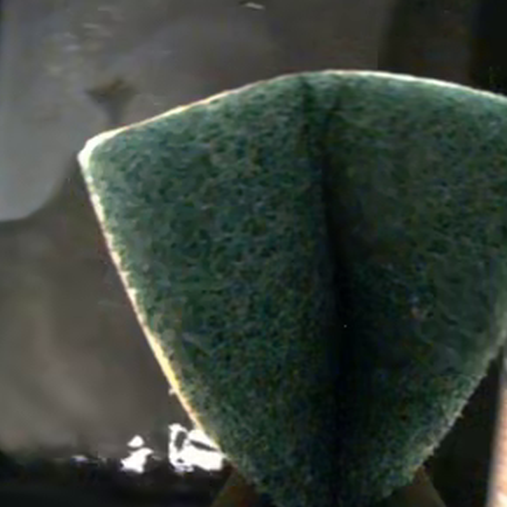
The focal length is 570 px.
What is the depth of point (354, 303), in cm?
7.6
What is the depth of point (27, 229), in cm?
19.8
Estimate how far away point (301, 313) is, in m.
0.074
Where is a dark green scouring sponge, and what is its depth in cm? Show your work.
Location: (327, 203)
Endpoints: (302, 75), (432, 450)
Span in the image = √((432 - 302)² + (450 - 75)²) = 397 px
Physical span ≈ 5.3 cm
Distance from the camera = focal length · physical span / span in the image = 570 · 5.3 / 397 = 7.6 cm
